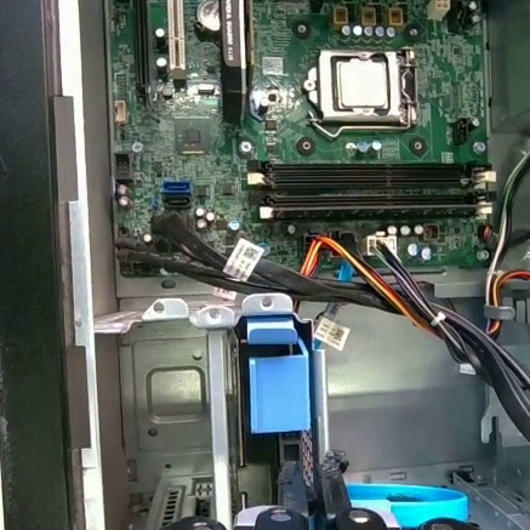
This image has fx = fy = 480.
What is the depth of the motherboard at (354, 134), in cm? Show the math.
Physical span ≈ 24.5 cm
Edges: (113, 134), (486, 134)
Span in pixels = 486 - 113 = 373 px
Depth = focal length × physical span / span in pixels = 480 × 24.5 / 373 = 31.5 cm
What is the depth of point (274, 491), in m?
0.172
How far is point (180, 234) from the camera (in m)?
0.245
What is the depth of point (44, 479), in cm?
14.0
